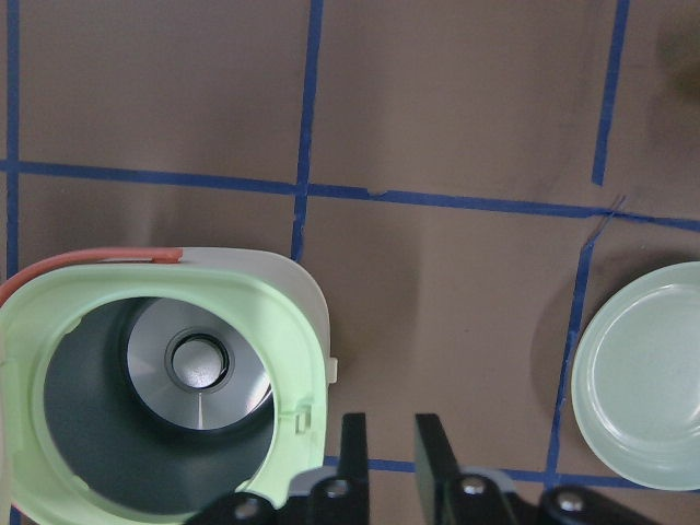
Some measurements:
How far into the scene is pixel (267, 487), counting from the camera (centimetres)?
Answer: 28.1 cm
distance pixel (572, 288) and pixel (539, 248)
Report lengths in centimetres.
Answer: 4.5 cm
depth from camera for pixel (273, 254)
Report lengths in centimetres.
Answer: 40.3 cm
